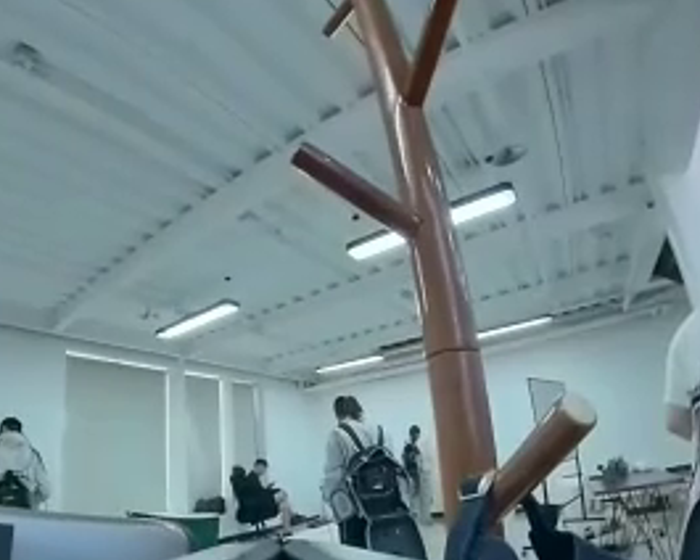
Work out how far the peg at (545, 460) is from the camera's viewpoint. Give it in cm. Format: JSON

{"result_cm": 15.4}

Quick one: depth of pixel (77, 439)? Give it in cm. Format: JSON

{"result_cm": 376.7}

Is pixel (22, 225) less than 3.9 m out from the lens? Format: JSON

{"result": true}

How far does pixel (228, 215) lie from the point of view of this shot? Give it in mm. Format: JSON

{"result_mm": 2610}

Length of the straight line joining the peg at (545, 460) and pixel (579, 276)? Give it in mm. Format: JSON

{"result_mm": 5385}

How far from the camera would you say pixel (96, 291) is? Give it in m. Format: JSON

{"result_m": 3.363}

